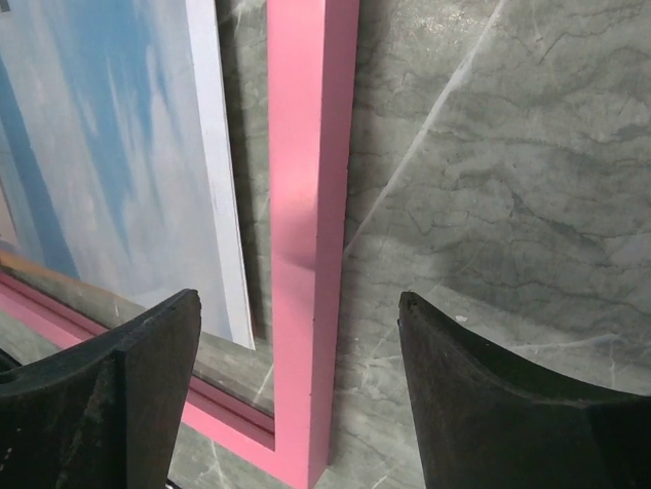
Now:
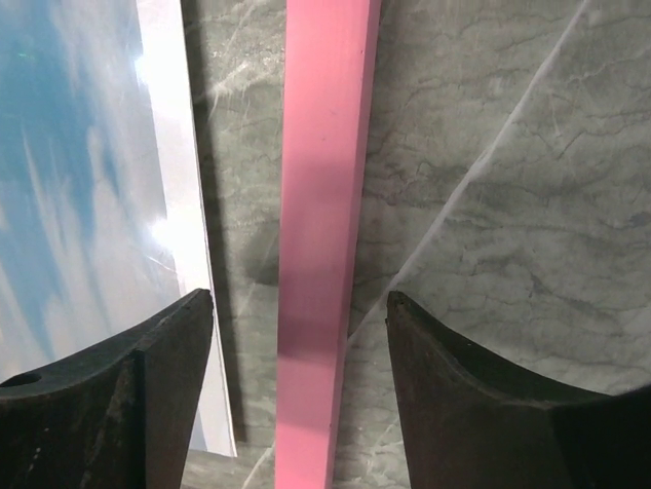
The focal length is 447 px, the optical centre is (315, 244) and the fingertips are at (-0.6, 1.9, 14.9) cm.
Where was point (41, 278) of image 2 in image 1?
[120, 180]
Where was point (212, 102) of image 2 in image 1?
[236, 20]
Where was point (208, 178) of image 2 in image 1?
[233, 92]
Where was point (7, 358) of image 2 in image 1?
[100, 246]
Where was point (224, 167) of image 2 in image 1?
[246, 81]
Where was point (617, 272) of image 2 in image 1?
[603, 193]
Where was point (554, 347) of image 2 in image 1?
[536, 273]
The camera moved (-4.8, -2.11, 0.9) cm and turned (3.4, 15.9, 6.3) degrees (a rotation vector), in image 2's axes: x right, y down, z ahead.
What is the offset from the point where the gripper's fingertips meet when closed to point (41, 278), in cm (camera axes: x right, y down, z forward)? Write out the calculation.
Same point in image 1: (120, 180)
Lens distortion: small
Without the rotation = (120, 180) rotated by (-3.4, -15.9, -6.3) degrees = (-57, 231)
Parallax in x = -57 - 41 = -98 px
Pixels from centre = -57 - 315 = -372 px
Depth = (focal length * move right - pixels from centre * move ahead) / parallax = (447 * (-4.8) - (-372) * 0.9) / (-98) = (-2145.6 - (-334.8)) / (-98) = -1810.8 / (-98) = 18.5 cm
Right of the camera = (x - centre x) * depth / focal length = (41 - 315) * 18.5 / 447 = -11.3 cm
Down from the camera = (y - centre y) * depth / focal length = (278 - 244) * 18.5 / 447 = 1.4 cm
From the fingertips = (right, down, depth) - fingertips = (-11.3, 1.4, 18.5) - (-0.6, 1.9, 14.9) = (-10.7, -0.5, 3.6) cm
Is that point where the fingertips would close? no
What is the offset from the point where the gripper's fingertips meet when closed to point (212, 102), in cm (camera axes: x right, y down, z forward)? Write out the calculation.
Same point in image 1: (236, 20)
Lens distortion: small
Without the rotation = (236, 20) rotated by (-3.4, -15.9, -6.3) degrees = (77, 49)
Parallax in x = 77 - 212 = -135 px
Pixels from centre = 77 - 315 = -238 px
Depth = (focal length * move right - pixels from centre * move ahead) / parallax = (447 * (-4.8) - (-238) * 0.9) / (-135) = (-2145.6 - (-214.2)) / (-135) = -1931.4 / (-135) = 14.3 cm
Right of the camera = (x - centre x) * depth / focal length = (212 - 315) * 14.3 / 447 = -3.3 cm
Down from the camera = (y - centre y) * depth / focal length = (102 - 244) * 14.3 / 447 = -4.5 cm
From the fingertips = (right, down, depth) - fingertips = (-3.3, -4.5, 14.3) - (-0.6, 1.9, 14.9) = (-2.7, -6.4, -0.6) cm
Is that point where the fingertips would close? no
